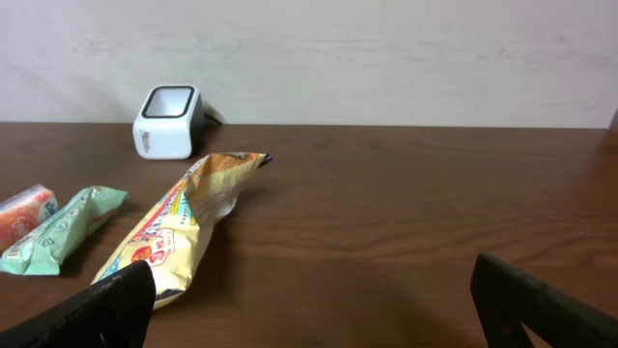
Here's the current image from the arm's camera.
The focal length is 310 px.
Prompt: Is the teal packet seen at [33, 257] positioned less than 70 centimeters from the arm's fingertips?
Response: Yes

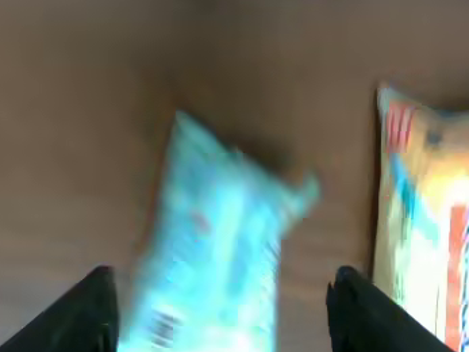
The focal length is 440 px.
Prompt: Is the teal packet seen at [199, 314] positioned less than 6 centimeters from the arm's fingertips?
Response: No

